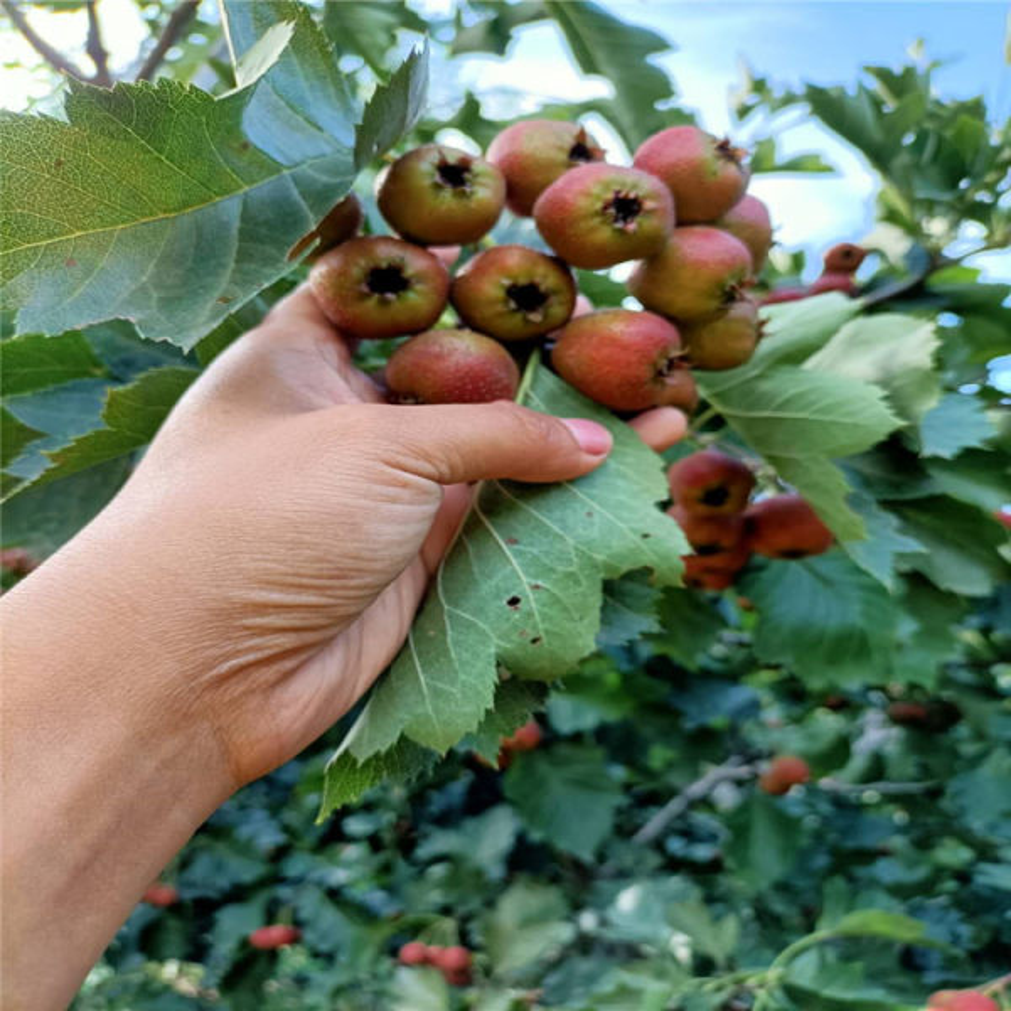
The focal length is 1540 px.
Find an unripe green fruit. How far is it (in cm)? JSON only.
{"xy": [604, 216], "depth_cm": 31.3}
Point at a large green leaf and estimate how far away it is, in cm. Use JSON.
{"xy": [519, 590], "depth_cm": 30.4}
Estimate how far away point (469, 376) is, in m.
0.315
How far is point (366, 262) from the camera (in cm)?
31.3
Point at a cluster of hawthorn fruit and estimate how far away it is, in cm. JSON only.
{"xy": [536, 285], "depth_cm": 32.1}
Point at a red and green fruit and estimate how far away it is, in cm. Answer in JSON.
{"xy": [379, 287], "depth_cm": 31.6}
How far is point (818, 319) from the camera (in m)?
0.377
